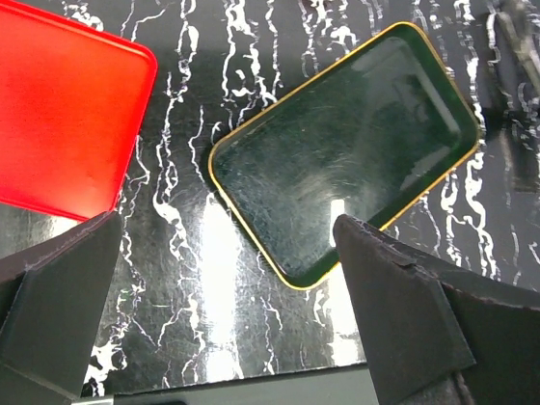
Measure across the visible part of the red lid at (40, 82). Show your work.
Real span ≈ 18.9 cm
Endpoints: (3, 202), (61, 17)
Apparent span = √((61 - 3)² + (202 - 17)²) = 194 px
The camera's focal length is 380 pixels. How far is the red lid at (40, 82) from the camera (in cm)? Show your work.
Distance = focal length × real span / apparent span = 380 × 18.9 / 194 = 37.0 cm
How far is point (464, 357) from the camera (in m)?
0.074
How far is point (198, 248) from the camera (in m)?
0.390
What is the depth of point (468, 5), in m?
0.499
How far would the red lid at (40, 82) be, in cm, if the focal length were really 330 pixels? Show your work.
Distance = focal length × real span / apparent span = 330 × 18.9 / 194 = 32.1 cm
